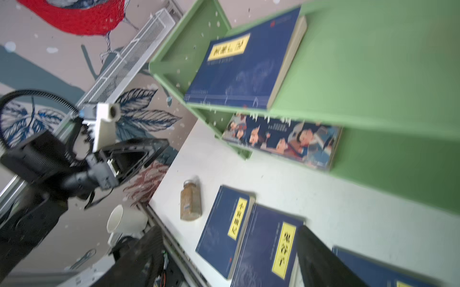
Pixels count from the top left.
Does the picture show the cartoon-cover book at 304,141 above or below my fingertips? Above.
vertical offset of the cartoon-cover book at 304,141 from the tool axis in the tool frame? Down by 3.9 centimeters.
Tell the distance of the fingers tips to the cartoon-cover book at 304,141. About 23.0 centimeters.
